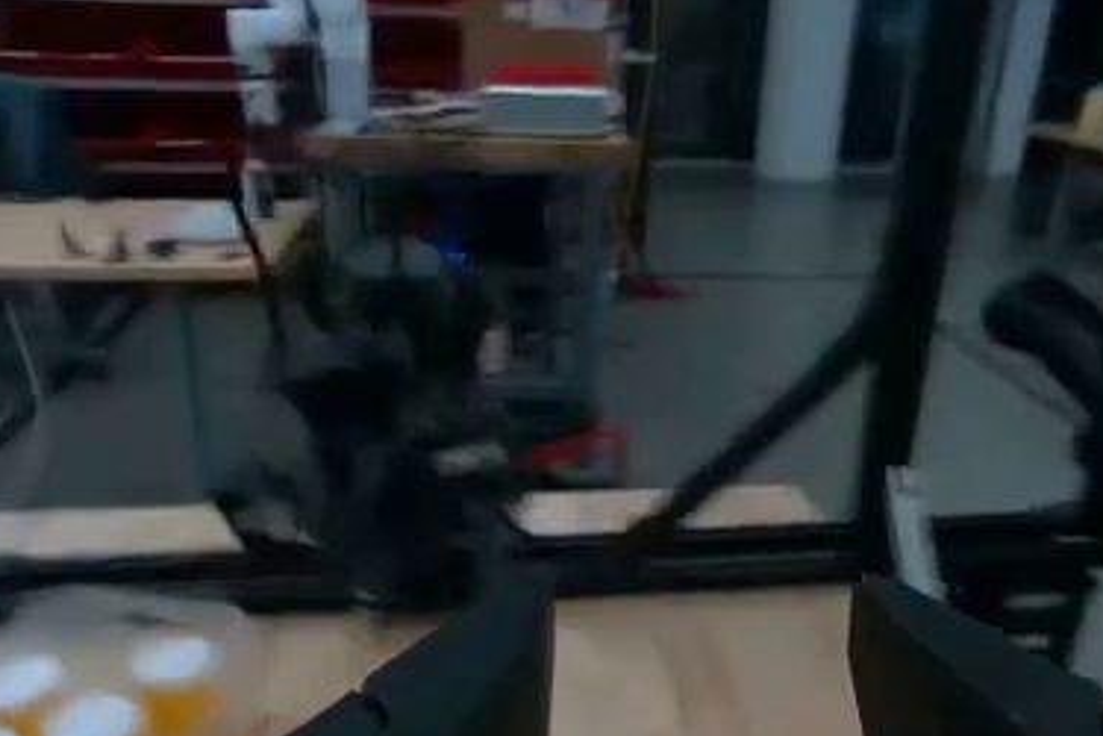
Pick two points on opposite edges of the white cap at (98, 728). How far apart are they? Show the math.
Physical span ~ 5.2 cm
Endpoints: (45, 728), (142, 728)
Apparent span = 142 - 45 = 97 px
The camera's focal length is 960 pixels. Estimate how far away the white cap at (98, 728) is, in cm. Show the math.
Distance = focal length * physical span / apparent span = 960 * 5.2 / 97 = 51.5 cm
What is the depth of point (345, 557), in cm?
53.3
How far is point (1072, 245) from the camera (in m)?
5.243
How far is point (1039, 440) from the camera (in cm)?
325.1
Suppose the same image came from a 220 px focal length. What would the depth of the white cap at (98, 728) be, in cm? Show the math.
Distance = focal length * physical span / apparent span = 220 * 5.2 / 97 = 11.8 cm
